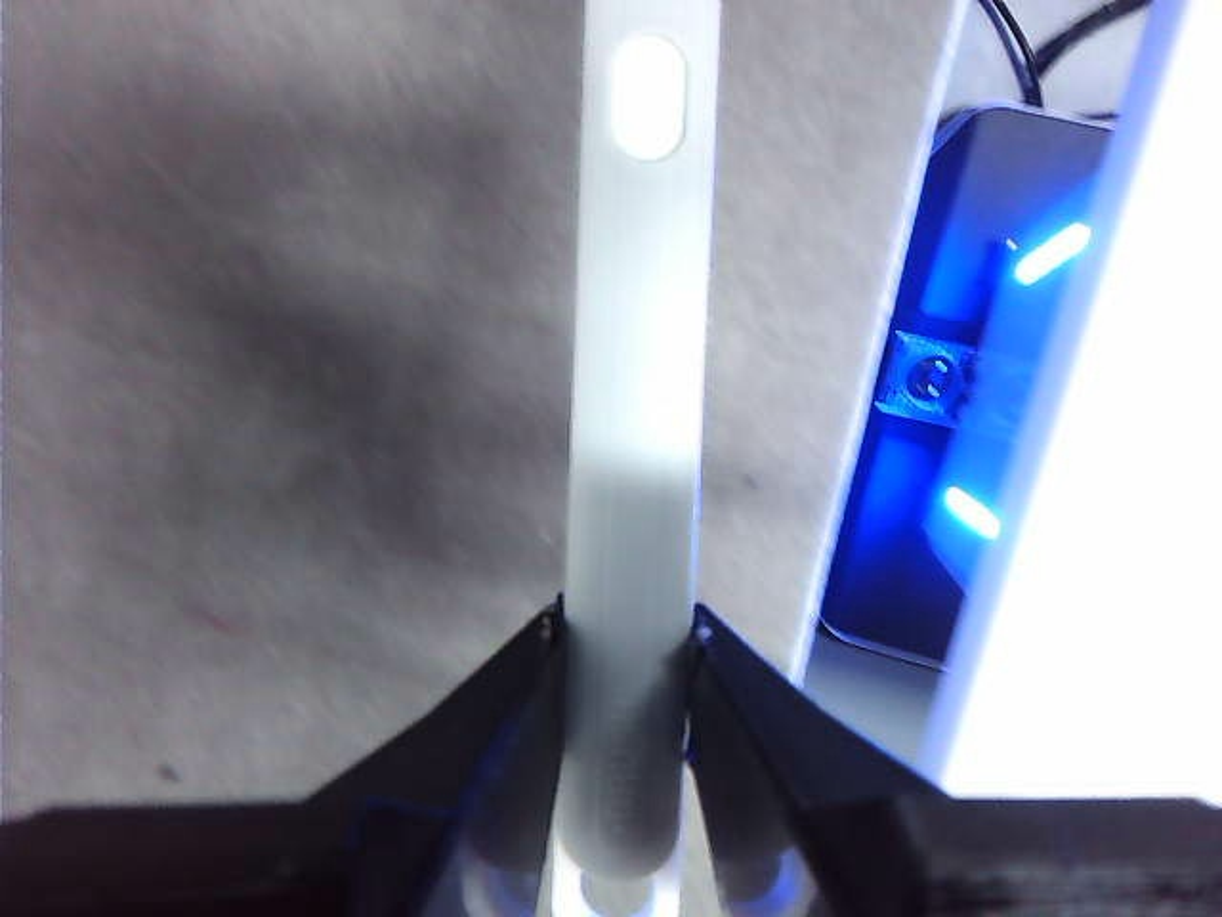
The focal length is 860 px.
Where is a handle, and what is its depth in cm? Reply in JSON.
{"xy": [648, 344], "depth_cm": 11.4}
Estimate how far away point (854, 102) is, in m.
0.206
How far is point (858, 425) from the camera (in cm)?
21.2
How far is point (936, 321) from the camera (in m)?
0.871
